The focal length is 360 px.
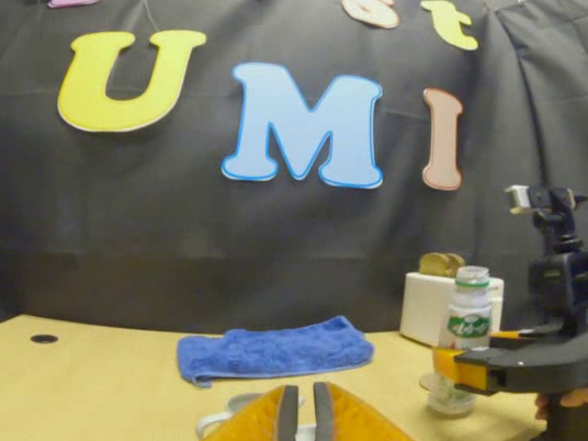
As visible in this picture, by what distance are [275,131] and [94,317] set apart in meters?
0.65

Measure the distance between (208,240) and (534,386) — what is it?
662mm

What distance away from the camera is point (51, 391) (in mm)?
338

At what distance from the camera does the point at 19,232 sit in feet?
2.04

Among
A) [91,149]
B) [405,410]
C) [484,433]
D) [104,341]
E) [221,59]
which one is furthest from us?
[221,59]

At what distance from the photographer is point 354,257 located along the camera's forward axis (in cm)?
79.3

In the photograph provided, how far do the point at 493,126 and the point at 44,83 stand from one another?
1.30 meters

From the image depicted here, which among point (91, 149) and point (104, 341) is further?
point (91, 149)

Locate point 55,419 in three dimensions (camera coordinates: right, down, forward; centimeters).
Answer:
(-28.7, 26.4, 27.0)

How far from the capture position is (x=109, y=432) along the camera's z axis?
0.28 meters

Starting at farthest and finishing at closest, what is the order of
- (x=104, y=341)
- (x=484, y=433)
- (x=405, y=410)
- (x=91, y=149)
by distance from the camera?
(x=91, y=149), (x=104, y=341), (x=405, y=410), (x=484, y=433)

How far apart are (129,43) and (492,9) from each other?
142.8 cm

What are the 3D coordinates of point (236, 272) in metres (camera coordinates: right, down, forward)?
(-0.125, 0.128, 0.736)

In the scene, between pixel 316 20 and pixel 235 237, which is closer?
pixel 235 237

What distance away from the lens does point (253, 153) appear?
75.8 centimetres

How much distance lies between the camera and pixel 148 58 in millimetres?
723

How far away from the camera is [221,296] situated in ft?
2.39

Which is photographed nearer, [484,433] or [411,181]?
[484,433]

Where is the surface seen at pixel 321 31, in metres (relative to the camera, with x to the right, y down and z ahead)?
(0.077, -0.610, 0.844)

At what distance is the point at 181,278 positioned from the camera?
0.71m

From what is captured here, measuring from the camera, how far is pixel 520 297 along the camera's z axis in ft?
2.75

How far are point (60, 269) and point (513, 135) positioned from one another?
1.33 metres

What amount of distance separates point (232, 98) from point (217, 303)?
535 mm
